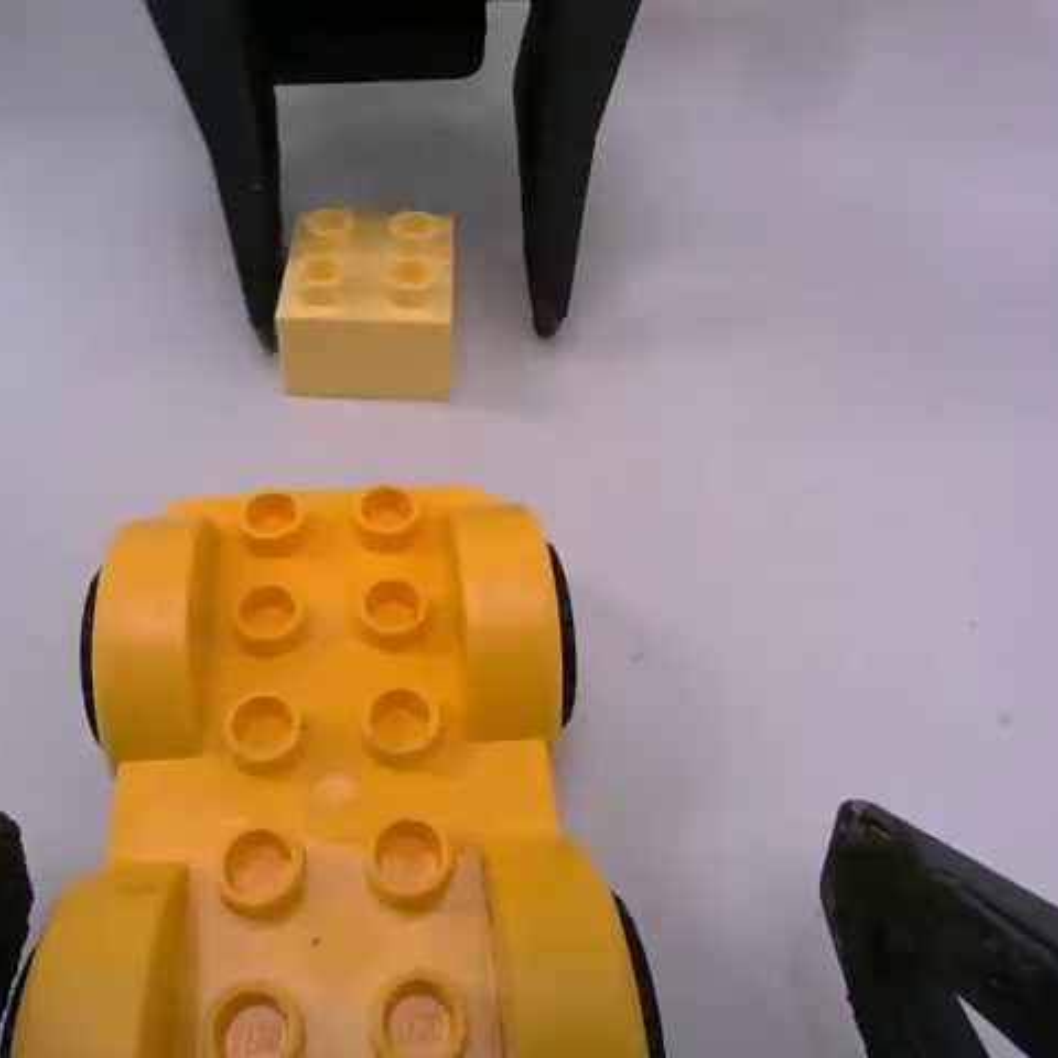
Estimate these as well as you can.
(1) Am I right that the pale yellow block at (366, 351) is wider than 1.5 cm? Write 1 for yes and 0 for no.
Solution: 1
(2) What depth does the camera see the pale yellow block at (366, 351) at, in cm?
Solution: Close to 16.3 cm.
